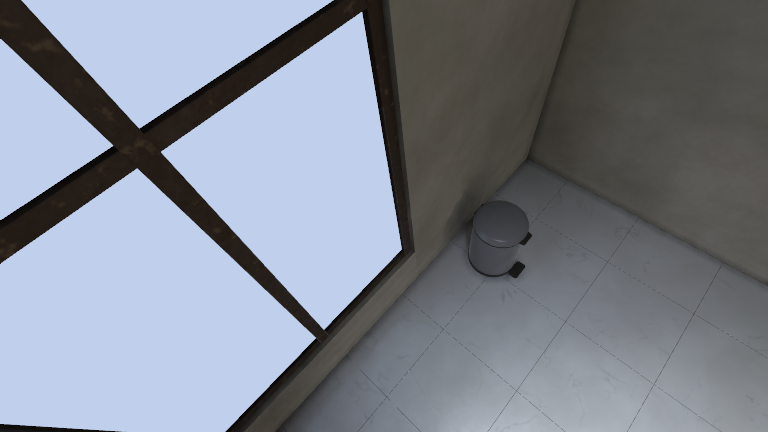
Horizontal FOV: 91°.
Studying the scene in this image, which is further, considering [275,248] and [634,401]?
[634,401]

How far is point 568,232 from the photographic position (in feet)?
6.798

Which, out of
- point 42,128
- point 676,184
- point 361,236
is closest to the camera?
point 42,128

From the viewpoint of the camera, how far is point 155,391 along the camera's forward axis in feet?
3.256

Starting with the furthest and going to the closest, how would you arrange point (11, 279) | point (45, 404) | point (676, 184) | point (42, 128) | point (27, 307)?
point (676, 184) → point (45, 404) → point (27, 307) → point (11, 279) → point (42, 128)

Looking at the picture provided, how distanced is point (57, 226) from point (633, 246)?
230.1cm

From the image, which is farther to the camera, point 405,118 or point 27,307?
point 405,118

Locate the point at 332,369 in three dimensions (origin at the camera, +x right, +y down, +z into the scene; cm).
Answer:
(-25.1, 74.7, 183.9)

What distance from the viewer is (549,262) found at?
1.994 meters

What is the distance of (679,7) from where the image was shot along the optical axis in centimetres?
132.1

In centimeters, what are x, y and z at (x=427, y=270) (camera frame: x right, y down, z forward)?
(23.6, 29.6, 205.0)

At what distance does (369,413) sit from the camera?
1.717 meters

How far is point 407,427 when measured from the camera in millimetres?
1670

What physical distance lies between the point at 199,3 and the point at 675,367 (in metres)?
2.158

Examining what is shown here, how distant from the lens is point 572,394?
1664 millimetres

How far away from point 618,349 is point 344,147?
1600 mm

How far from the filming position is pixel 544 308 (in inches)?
73.72

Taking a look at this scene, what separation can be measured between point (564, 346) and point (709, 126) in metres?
1.103

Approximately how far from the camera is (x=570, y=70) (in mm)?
1767

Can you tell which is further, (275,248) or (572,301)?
(572,301)

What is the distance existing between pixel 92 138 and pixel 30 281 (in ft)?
0.861

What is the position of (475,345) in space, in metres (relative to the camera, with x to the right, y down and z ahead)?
(0.440, 0.623, 1.818)

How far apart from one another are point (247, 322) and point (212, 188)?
1.730 feet
